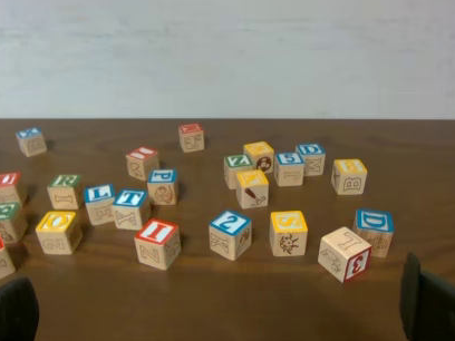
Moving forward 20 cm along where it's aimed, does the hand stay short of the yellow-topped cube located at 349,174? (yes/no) yes
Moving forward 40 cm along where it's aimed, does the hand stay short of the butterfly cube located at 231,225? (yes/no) no
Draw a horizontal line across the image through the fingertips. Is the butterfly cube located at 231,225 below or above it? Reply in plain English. In the image, the butterfly cube located at 231,225 is above the fingertips.
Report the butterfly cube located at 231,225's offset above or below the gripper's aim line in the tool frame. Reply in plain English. The TCP, moving up or down in the gripper's own frame to center on the butterfly cube located at 231,225, needs to go 105 mm down.
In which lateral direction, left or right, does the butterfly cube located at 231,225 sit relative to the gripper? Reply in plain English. Relative to my fingers, the butterfly cube located at 231,225 is on my right.
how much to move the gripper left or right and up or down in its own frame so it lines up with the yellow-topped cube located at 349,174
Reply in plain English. To center the yellow-topped cube located at 349,174 on the tool axis, the gripper moves 146 mm to the right and 92 mm down.
